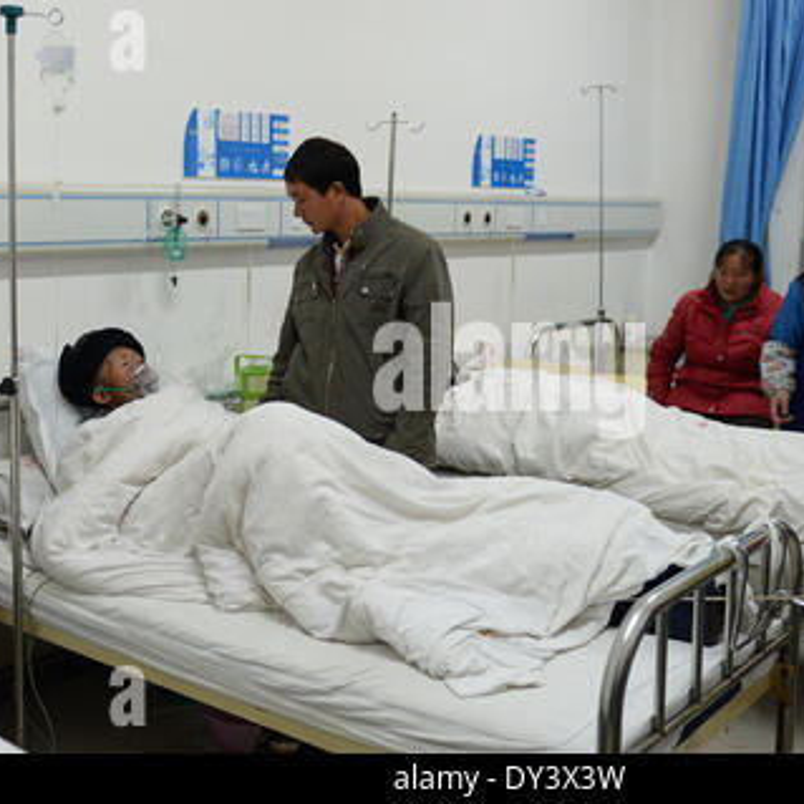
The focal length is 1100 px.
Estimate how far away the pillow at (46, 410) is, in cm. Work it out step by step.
Edges: (29, 350), (54, 487)
Actual span ≈ 36.3 cm
Span in pixels = √((54 − 29)² + (487 − 350)²) = 139 px
Distance from the camera = focal length × actual span / span in pixels = 1100 × 36.3 / 139 = 287.3 cm
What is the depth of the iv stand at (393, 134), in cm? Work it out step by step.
Edges: (419, 121), (387, 210)
Actual span ≈ 32.6 cm
Span in pixels = √((419 − 387)² + (210 − 121)²) = 95 px
Distance from the camera = focal length × actual span / span in pixels = 1100 × 32.6 / 95 = 377.5 cm
